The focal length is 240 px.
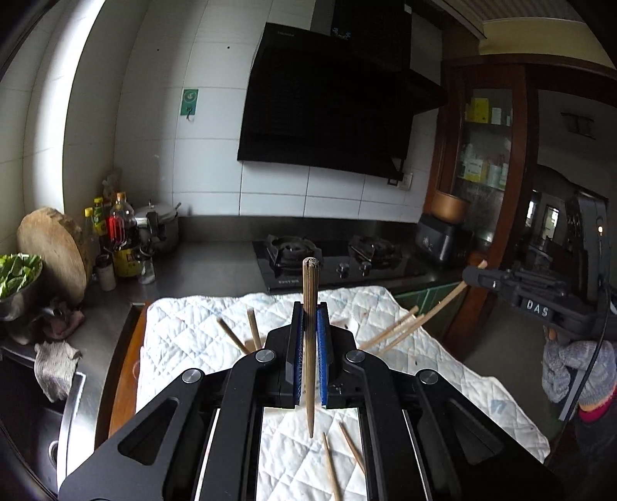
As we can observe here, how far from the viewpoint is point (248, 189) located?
107.1 cm

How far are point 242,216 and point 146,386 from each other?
2.886ft

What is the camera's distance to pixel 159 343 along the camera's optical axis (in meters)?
0.416

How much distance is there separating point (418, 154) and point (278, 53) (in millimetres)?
1035

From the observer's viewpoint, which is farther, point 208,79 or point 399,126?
point 399,126

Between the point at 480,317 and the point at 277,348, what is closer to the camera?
the point at 277,348

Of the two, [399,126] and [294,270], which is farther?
[399,126]

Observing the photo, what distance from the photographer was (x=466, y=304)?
1.166 m

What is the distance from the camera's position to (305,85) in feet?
2.835

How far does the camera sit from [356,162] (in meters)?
1.132

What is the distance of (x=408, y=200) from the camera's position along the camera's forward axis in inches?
55.89

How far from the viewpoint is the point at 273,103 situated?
0.869 meters

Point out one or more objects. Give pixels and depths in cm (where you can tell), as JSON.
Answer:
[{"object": "brown chopstick", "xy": [309, 281], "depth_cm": 11.3}, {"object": "white quilted cloth", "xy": [193, 332], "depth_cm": 48.3}, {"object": "sink", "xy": [38, 416]}]

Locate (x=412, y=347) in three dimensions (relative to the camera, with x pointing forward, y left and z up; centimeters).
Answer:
(52.9, -25.7, -25.0)

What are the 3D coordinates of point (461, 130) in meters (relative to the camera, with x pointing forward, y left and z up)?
(1.146, -0.945, 0.747)

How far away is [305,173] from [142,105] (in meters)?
0.890

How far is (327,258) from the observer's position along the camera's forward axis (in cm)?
105.8

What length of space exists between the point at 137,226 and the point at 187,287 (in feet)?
0.956
